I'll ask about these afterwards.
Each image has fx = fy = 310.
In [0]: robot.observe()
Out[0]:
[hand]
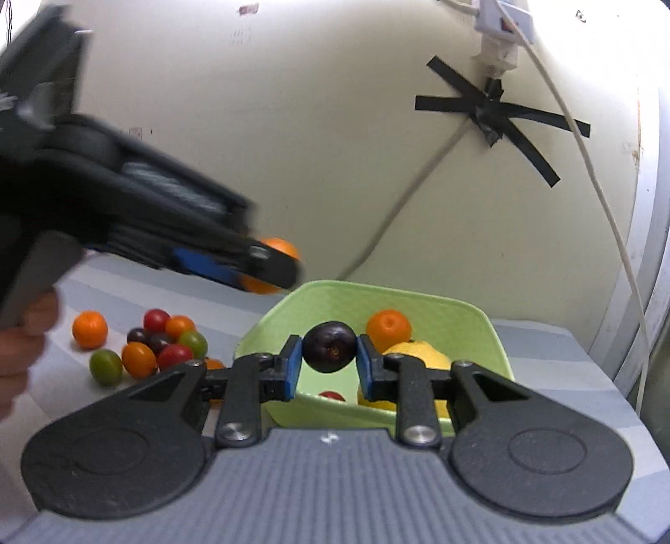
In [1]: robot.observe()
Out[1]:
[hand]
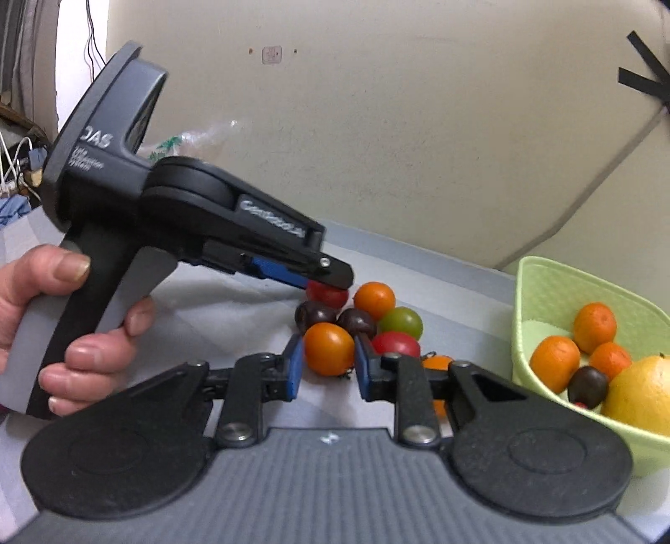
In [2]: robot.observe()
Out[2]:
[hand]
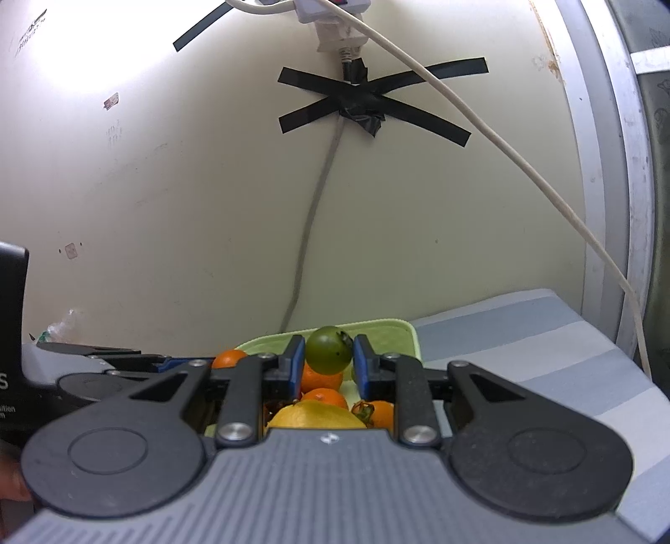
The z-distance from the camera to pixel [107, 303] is 16.2 inches.
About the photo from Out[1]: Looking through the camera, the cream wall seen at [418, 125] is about 11.8 inches away.
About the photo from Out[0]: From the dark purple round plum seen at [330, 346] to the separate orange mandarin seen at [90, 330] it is 9.7 inches.
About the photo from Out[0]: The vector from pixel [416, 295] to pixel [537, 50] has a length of 13.7 inches.
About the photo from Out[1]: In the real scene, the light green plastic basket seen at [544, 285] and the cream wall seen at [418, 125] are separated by 8.2 inches, point to point.
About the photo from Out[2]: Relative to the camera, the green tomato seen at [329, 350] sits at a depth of 5.4 inches.
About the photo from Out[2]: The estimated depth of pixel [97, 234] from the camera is 14.7 inches.
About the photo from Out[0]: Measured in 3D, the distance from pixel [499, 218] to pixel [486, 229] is 0.8 inches.
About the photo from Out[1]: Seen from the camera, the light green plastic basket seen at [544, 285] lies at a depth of 8.6 inches.
